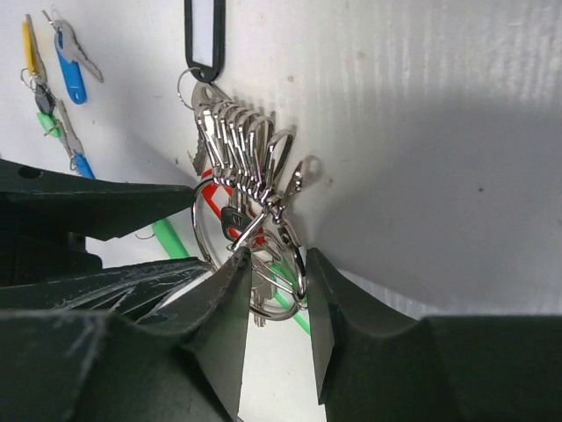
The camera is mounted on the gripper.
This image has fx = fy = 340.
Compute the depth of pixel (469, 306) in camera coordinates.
11.0 cm
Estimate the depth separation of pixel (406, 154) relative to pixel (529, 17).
3.1 cm
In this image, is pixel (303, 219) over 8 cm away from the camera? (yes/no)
yes
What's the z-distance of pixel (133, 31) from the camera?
17.8 cm
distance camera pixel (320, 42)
10.9 cm
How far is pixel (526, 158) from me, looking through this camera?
8.4 cm
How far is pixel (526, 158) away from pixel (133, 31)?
18.7 cm
